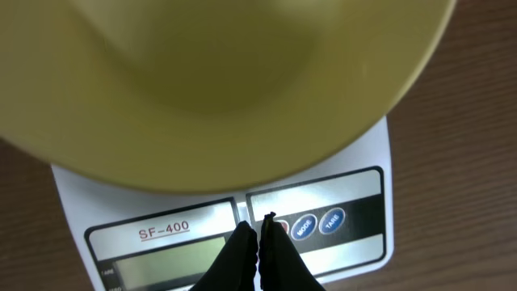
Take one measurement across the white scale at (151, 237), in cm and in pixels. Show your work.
Actual span ≈ 15.0 cm
Edges: (75, 240), (391, 195)
Span in the image = √((391 - 75)² + (240 - 195)²) = 319 px
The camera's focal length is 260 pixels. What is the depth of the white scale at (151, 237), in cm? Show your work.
Distance from the camera = focal length × actual span / span in the image = 260 × 15.0 / 319 = 12.2 cm
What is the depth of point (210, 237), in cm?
12.4
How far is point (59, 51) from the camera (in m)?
0.068
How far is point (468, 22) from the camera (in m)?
0.148
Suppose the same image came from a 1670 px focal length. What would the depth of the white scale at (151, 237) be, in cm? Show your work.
Distance from the camera = focal length × actual span / span in the image = 1670 × 15.0 / 319 = 78.5 cm
